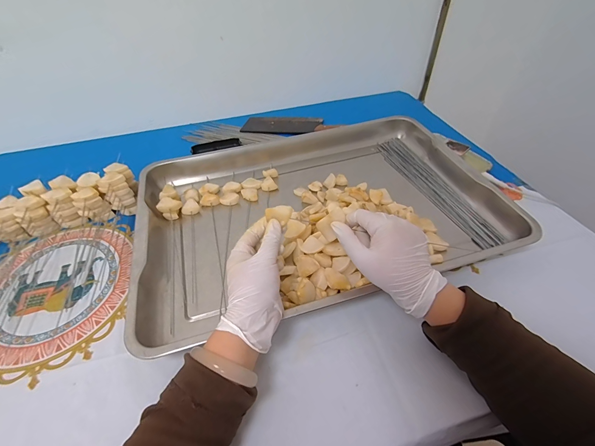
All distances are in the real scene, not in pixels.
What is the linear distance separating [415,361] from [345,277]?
0.426ft

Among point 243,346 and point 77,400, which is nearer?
point 243,346

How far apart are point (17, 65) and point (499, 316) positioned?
0.975 metres

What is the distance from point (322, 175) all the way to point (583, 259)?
0.440 meters

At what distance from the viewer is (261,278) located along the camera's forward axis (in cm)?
31.9

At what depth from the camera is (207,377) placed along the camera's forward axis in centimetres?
27.4

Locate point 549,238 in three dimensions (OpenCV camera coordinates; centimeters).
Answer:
(40.9, 2.5, 48.2)

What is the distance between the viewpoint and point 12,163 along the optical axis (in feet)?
2.300

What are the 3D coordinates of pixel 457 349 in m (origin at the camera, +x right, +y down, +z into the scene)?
(0.169, 0.134, 0.313)

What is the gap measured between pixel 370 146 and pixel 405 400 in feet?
1.678

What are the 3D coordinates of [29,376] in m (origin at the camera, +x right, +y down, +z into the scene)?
(-0.328, 0.188, 0.363)

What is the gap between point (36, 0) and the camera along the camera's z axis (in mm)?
599

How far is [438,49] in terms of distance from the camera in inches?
33.83

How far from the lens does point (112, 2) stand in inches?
27.64

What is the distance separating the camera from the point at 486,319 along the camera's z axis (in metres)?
0.305

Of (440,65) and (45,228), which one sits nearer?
(45,228)

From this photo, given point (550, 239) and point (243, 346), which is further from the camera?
point (550, 239)

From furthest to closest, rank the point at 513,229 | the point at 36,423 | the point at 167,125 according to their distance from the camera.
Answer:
the point at 167,125 > the point at 513,229 > the point at 36,423

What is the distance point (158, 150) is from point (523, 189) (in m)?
0.789

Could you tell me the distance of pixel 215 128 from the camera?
31.01 inches

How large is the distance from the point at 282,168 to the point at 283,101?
527 mm

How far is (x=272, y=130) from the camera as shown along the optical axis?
75.3 cm

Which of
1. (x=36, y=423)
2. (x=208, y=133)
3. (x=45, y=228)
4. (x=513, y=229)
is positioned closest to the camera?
(x=36, y=423)
